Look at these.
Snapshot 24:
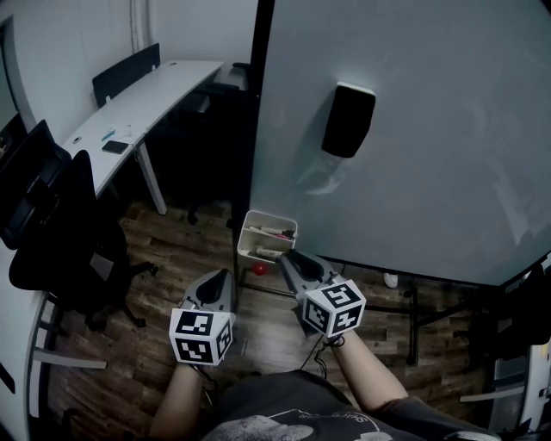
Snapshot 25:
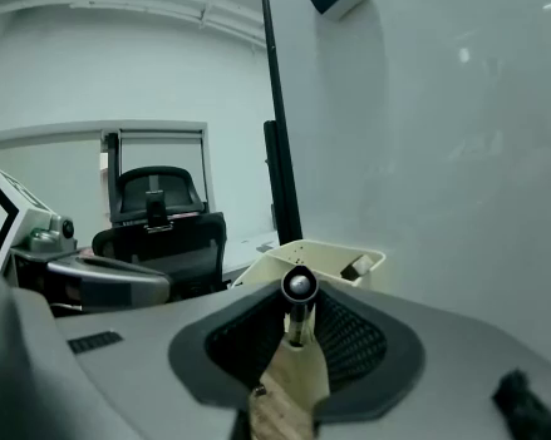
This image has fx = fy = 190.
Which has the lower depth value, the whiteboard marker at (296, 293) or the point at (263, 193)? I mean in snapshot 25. The whiteboard marker at (296, 293) is closer.
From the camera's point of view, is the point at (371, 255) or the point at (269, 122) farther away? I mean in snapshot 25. The farther one is the point at (269, 122).
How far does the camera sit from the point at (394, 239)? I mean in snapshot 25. Roughly 137 millimeters from the viewpoint.
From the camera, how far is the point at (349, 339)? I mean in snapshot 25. It's about 72 millimeters away.
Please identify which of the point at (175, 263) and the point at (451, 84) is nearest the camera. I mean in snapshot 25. the point at (451, 84)
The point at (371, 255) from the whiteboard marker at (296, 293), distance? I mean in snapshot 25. It comes to 92 millimeters.
